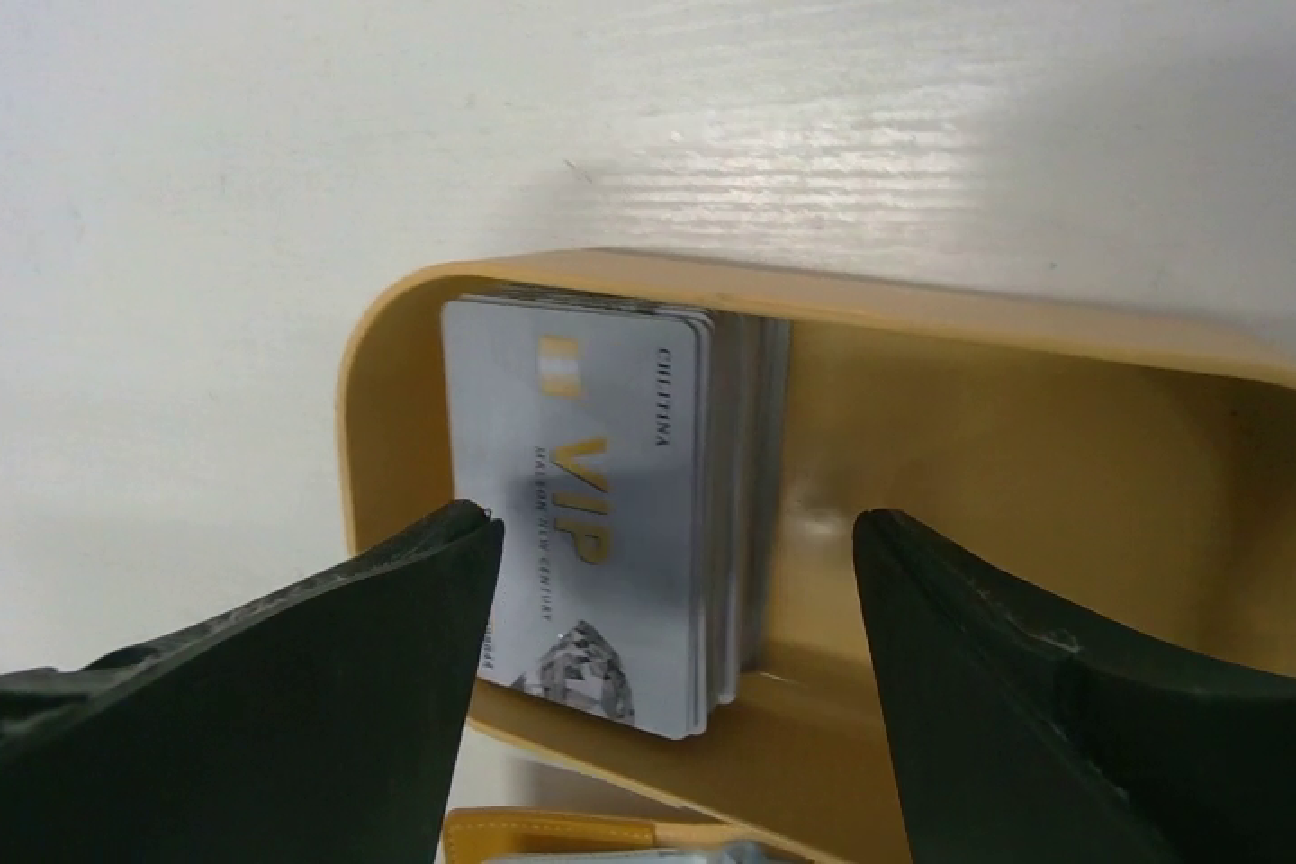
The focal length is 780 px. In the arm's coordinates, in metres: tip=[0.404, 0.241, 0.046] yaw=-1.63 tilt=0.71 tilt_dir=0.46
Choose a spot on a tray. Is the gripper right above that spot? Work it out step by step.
Tray: pixel (1183, 481)
Spot straight below the gripper: (673, 523)
Gap right in the picture ≈ 0.087 m
Gap up in the picture ≈ 0.011 m
Picture right, in the arm's axes = (cos(yaw), sin(yaw)) = (cos(-1.63), sin(-1.63)) = (-0.059, -0.998)
Picture up, in the arm's axes = (-sin(yaw), cos(yaw)) = (0.998, -0.059)
Move = gap right × picture right + gap up × picture up = 0.087 × (-0.059, -0.998) + 0.011 × (0.998, -0.059) = (0.006, -0.087) m
New position = tip + move = (0.404, 0.241) + (0.006, -0.087) = (0.410, 0.154) m
Distance to move = √(0.006² + (-0.087)²) = 0.087 m
Lined up (within 0.02 m)? 0.087 ≥ 0.02, so no
